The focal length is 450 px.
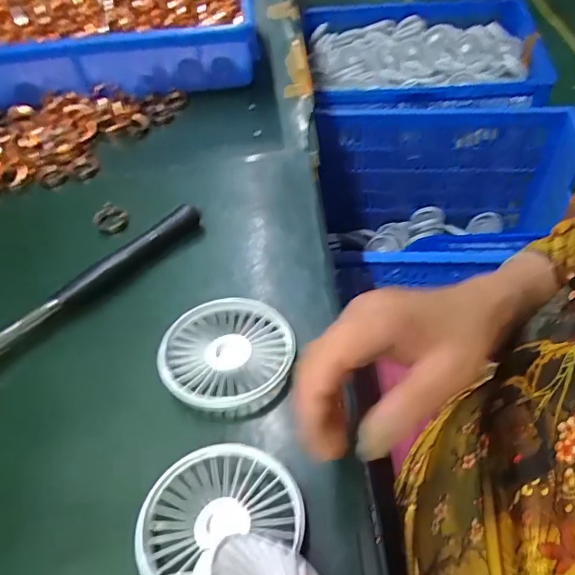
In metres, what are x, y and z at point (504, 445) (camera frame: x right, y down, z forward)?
(0.127, 0.092, 0.239)

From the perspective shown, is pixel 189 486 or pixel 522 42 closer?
pixel 189 486

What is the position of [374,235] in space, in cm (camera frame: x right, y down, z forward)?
(25.6, -13.5, 131.7)

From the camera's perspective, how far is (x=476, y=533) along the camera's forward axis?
0.252 m

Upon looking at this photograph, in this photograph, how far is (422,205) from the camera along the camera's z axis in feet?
4.192

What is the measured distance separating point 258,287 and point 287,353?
0.072 metres

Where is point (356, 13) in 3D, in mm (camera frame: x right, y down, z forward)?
(225, -791, 1520)

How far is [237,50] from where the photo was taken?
20.56 inches

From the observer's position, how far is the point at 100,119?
520 millimetres

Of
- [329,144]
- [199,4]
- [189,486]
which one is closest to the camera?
[189,486]

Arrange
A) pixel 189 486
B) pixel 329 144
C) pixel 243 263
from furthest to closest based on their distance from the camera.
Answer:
1. pixel 329 144
2. pixel 243 263
3. pixel 189 486

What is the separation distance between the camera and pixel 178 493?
0.256m

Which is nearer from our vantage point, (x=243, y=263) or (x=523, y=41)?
(x=243, y=263)

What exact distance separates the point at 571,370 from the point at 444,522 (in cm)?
13.8

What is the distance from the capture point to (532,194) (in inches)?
47.84

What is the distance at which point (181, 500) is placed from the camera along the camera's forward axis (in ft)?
0.830

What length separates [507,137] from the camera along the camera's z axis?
1160mm

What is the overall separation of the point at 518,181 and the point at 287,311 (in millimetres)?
1100

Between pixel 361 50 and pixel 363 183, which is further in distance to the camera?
pixel 361 50

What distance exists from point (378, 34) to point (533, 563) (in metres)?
1.526

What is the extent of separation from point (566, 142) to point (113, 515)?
127.6cm

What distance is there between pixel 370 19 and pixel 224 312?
140.7cm

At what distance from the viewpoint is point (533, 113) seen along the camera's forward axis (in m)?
1.119
